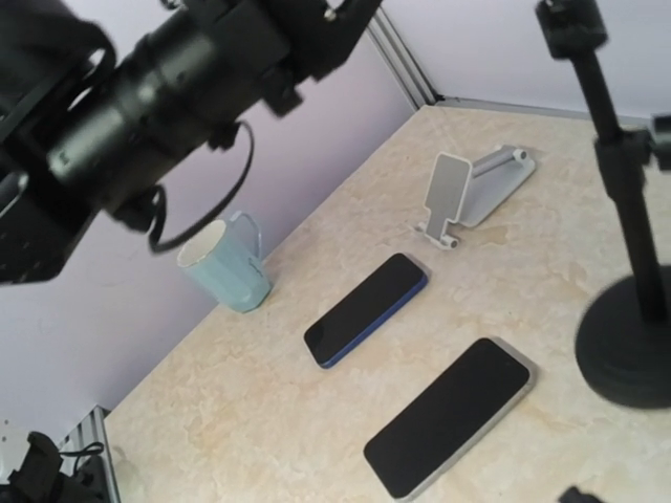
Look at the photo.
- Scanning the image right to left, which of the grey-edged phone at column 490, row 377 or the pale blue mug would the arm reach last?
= the pale blue mug
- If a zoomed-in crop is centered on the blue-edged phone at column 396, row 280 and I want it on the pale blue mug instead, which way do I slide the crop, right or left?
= left
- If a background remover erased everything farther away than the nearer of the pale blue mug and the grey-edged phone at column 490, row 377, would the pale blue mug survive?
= no
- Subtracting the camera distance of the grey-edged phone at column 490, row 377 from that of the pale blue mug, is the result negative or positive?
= positive
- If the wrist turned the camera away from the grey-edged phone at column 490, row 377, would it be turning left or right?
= left
